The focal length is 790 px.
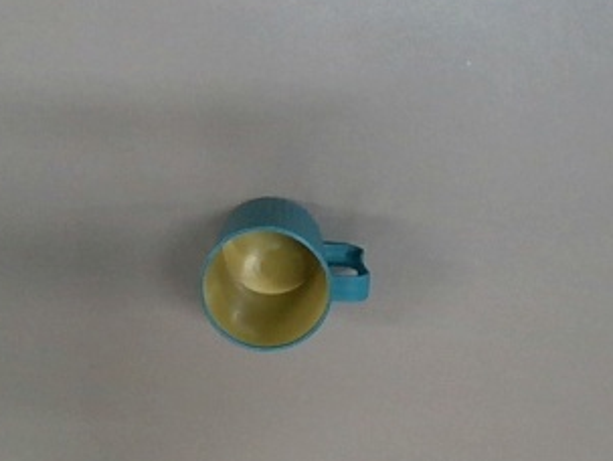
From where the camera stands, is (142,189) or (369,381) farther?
(369,381)

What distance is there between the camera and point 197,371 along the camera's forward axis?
60.3 cm

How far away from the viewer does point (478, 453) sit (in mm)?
619

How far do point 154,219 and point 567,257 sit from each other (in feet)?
0.997

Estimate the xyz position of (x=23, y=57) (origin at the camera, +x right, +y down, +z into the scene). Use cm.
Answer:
(-19.3, -11.8, 54.1)

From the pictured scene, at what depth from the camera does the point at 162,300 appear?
0.588 meters

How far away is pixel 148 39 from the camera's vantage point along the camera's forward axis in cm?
53.6

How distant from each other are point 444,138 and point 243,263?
17.0cm

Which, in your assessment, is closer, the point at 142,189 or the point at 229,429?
the point at 142,189

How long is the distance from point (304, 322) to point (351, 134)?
13.8cm

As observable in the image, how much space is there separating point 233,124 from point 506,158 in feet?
0.639

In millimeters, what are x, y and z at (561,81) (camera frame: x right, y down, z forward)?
(177, -103, 539)

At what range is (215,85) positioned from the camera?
0.544m

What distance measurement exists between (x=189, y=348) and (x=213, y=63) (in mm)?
214

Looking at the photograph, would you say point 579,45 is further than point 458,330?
No

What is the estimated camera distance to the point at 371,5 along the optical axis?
52.7cm

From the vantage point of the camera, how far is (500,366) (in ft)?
1.960

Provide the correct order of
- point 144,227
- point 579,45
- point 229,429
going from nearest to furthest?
1. point 579,45
2. point 144,227
3. point 229,429

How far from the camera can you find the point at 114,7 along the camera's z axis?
531 millimetres

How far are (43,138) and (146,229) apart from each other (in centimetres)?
9.6

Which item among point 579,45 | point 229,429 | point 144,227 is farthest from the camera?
point 229,429

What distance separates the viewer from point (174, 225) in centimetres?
57.2

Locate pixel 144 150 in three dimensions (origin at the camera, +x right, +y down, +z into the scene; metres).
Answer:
(-0.114, -0.056, 0.557)
